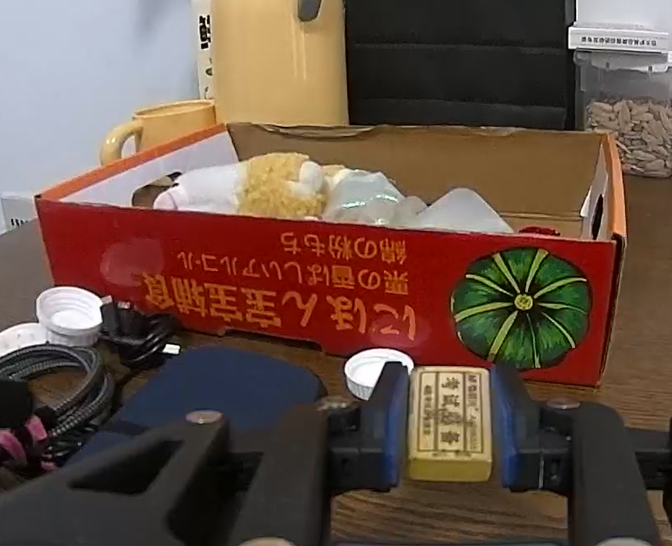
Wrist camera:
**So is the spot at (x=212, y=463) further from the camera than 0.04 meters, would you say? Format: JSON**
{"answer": true}

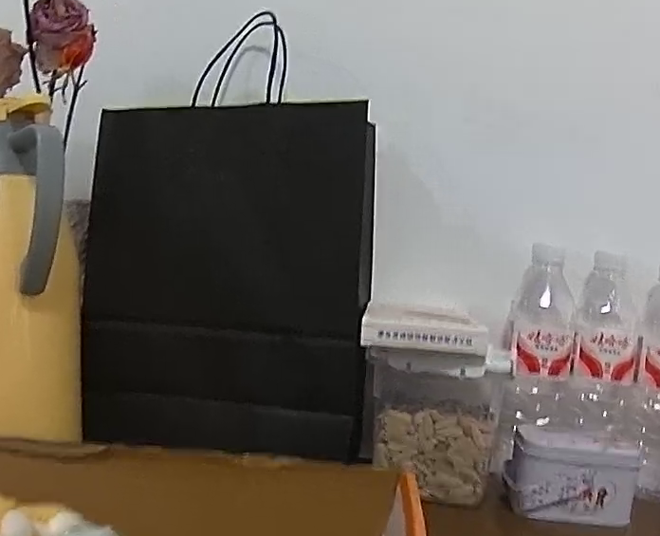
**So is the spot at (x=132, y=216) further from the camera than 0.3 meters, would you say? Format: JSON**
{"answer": true}

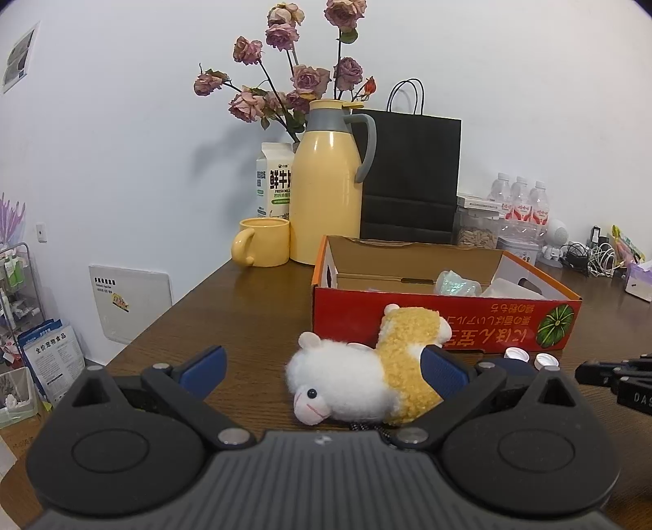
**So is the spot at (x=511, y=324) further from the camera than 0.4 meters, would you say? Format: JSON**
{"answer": false}

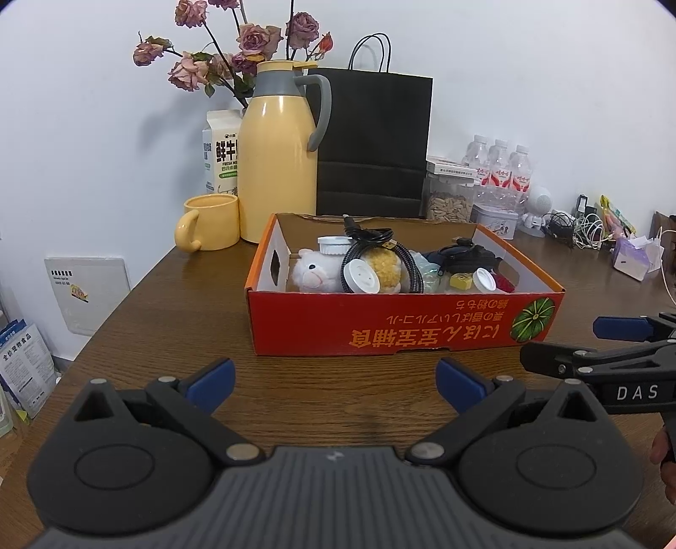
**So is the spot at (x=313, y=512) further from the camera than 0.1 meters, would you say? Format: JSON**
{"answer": false}

